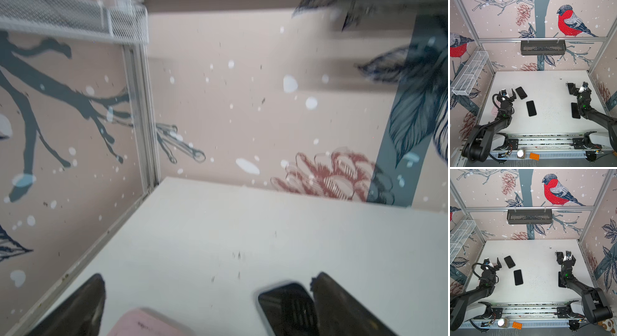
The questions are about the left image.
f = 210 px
[INFO] fingertip-to-pink rounded-rectangular phone case near 149,333 distance: 19 centimeters
